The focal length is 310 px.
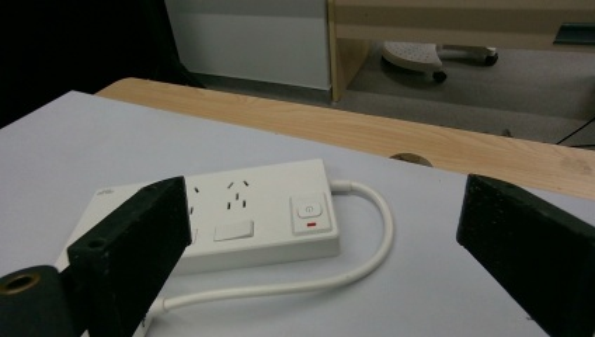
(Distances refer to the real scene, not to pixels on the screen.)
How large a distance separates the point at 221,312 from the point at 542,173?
31.6 cm

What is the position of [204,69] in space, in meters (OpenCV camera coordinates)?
(-0.536, -0.570, 1.759)

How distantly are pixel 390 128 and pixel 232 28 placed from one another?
1384mm

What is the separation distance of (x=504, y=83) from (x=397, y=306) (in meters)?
1.73

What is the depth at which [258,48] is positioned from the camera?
5.027 feet

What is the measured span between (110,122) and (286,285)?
36.8 cm

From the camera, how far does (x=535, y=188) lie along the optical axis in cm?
25.5

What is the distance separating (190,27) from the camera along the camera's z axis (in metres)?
1.61

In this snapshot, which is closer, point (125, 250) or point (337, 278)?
point (125, 250)

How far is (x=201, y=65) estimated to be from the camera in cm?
174.5

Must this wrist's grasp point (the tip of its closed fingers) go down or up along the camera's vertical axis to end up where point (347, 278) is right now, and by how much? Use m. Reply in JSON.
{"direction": "down", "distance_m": 0.068}

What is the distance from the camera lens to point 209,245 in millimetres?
222

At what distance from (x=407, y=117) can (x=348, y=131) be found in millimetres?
1139

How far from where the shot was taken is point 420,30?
4.040ft

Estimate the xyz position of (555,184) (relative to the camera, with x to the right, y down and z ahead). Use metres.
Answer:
(0.238, 0.015, 0.280)

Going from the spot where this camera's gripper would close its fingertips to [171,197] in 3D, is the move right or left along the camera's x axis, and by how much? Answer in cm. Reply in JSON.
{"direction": "left", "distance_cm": 4.3}

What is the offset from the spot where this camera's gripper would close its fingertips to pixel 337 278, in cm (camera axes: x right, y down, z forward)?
(1.8, 6.8, 9.2)

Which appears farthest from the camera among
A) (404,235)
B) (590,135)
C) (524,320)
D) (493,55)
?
(493,55)

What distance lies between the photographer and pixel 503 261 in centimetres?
8.1

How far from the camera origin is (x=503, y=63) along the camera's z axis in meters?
1.68

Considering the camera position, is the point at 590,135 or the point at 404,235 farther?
the point at 590,135

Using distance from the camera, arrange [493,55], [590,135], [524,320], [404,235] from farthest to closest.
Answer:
[493,55], [590,135], [404,235], [524,320]

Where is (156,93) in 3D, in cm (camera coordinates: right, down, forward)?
(-24.1, -12.9, 52.2)

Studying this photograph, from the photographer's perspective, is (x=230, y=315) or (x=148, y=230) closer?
(x=148, y=230)

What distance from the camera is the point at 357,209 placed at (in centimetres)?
26.1

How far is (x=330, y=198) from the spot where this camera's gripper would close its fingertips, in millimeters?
132

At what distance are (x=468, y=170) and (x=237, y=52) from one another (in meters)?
1.50
